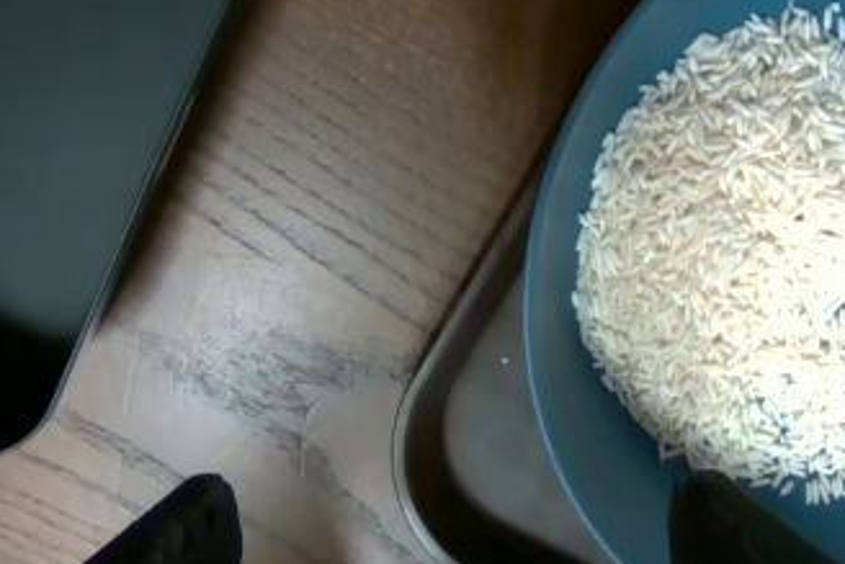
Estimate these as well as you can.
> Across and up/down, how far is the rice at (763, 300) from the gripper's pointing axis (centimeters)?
right by 8.3 / down by 4.6
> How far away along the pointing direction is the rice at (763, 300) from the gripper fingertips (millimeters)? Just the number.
123
